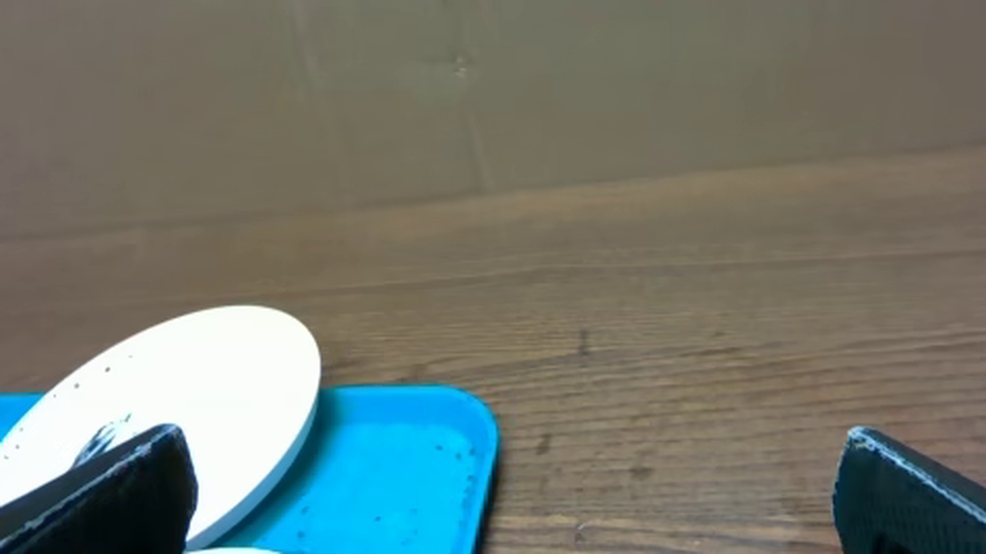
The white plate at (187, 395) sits 38 cm from the gripper's fingertips.
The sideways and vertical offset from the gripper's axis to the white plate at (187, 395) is 20 cm to the left and 20 cm down.
